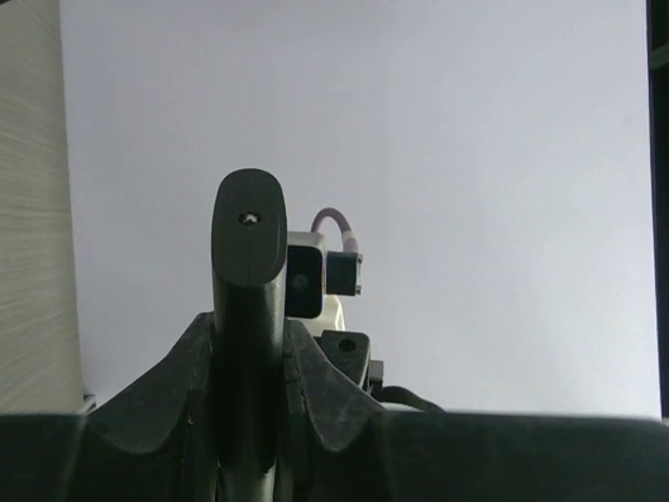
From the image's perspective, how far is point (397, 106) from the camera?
88.8 cm

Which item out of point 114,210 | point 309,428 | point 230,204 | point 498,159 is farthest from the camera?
point 498,159

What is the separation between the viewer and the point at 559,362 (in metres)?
0.94

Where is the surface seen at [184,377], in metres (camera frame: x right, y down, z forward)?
(-0.026, 0.022, 0.092)

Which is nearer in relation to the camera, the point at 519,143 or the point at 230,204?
the point at 230,204

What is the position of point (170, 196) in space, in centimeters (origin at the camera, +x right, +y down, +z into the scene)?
(-25.9, -8.5, 83.1)

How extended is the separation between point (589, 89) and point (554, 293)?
33.3 centimetres

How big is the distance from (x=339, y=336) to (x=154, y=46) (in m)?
0.73

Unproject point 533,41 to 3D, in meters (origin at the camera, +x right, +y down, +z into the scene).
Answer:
(0.310, -0.334, 0.919)

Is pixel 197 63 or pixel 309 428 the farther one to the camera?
pixel 197 63

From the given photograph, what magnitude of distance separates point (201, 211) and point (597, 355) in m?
0.68

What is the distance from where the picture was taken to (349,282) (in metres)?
0.30

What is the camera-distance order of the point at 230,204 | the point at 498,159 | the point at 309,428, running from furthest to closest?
1. the point at 498,159
2. the point at 230,204
3. the point at 309,428

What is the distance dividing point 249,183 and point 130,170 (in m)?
0.78

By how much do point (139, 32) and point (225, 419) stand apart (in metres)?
0.85

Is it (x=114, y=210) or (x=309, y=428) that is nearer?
(x=309, y=428)

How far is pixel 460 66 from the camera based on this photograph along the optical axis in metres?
0.90

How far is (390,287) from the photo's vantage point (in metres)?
0.90

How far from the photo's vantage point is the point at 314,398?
8.5 cm

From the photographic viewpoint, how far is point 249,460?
115mm

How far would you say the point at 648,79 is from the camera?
3.128 ft

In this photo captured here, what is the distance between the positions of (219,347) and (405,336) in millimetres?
819

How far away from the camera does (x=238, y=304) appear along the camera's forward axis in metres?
0.10
